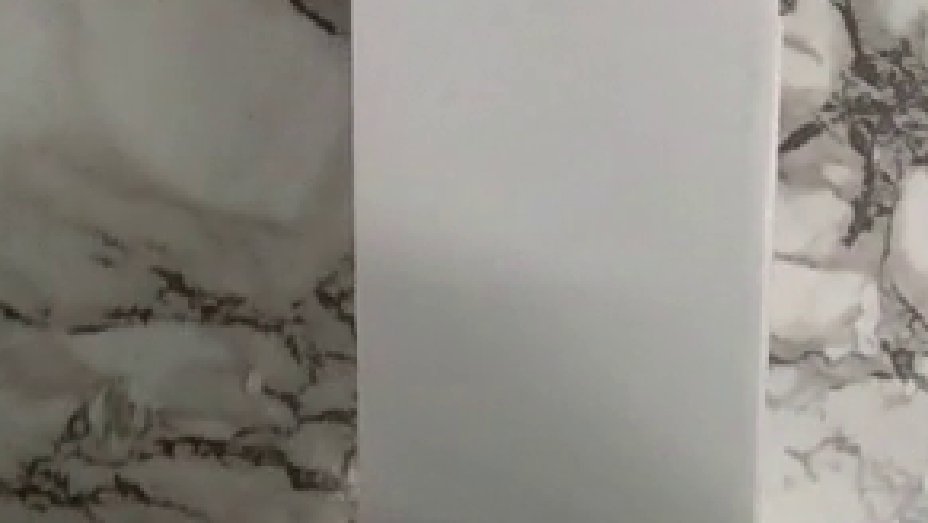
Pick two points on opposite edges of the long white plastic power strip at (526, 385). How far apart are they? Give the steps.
True span: about 2.9 cm
Endpoints: (361, 385), (760, 385)
Apparent span = 760 - 361 = 399 px
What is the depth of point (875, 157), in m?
0.214
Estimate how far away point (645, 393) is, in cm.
10.2
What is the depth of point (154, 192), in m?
0.138
